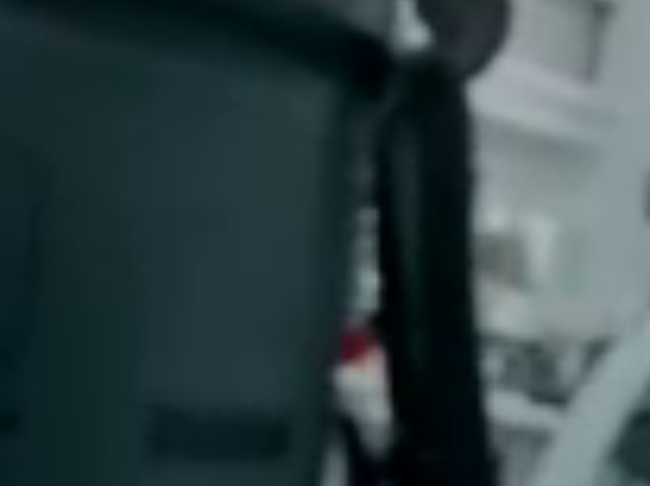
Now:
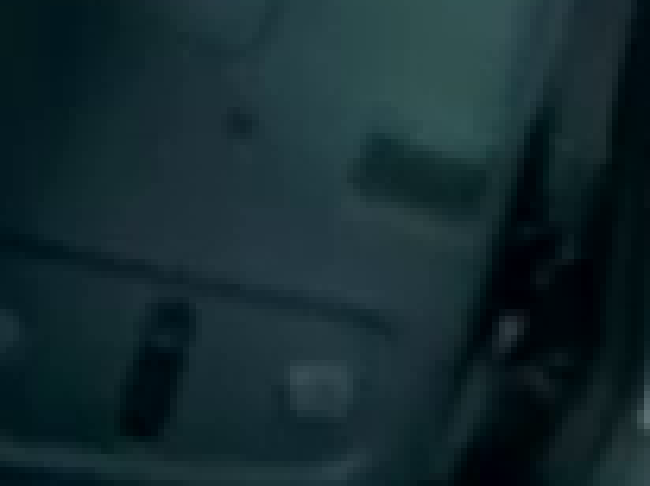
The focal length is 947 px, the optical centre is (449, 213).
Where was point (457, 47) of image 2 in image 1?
[229, 302]
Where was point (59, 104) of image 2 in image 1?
out of view
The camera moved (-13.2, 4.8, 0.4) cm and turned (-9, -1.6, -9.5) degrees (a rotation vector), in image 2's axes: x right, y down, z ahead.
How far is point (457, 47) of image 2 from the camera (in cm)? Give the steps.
Same point in image 1: (229, 302)
Lens distortion: small
Corrected for the turn = (229, 302) rotated by (9, 1.6, 9.5) degrees = (257, 118)
Parallax in x = 257 - 457 = -200 px
Pixels from centre = 257 - 449 = -192 px
Depth = (focal length * move right - pixels from centre * move ahead) / parallax = (947 * (-13.2) - (-192) * 0.4) / (-200) = (-12500.4 - (-76.8)) / (-200) = -12423.6 / (-200) = 62.1 cm
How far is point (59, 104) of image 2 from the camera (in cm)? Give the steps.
Same point in image 1: out of view, so can't triangulate
Depth: about 47.1 cm
